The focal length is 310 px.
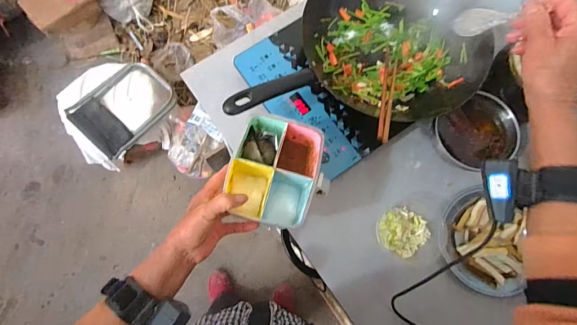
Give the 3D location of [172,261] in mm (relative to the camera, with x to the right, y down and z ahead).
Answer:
(-135, 115, 353)

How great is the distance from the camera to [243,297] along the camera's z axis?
120.1cm

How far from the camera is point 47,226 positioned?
3.876ft

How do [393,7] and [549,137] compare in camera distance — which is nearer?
[549,137]

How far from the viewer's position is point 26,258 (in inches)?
44.73

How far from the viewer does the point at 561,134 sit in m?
0.319

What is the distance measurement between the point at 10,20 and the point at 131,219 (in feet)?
3.027

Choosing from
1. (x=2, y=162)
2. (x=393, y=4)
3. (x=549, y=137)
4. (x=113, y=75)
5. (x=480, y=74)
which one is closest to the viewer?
(x=549, y=137)

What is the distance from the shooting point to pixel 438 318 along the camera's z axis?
565 millimetres

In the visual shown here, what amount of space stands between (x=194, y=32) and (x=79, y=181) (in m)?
0.798

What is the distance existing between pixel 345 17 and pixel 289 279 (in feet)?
3.248

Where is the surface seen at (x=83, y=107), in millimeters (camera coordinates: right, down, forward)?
(-721, -193, 1071)

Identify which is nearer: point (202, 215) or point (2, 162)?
point (202, 215)

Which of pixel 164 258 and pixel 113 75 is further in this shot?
pixel 113 75

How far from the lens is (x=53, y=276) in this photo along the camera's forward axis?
1120 mm

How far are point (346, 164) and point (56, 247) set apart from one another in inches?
47.89

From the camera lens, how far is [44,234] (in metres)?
1.170

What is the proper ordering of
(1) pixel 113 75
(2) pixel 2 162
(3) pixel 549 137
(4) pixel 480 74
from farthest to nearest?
(2) pixel 2 162 > (1) pixel 113 75 > (4) pixel 480 74 > (3) pixel 549 137

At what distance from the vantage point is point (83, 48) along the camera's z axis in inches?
54.49

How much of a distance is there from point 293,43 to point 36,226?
1.248 m

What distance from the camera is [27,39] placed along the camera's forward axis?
1.314 m

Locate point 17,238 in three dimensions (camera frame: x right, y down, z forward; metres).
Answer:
(-1.047, 0.294, 1.145)

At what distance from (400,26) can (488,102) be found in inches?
8.26
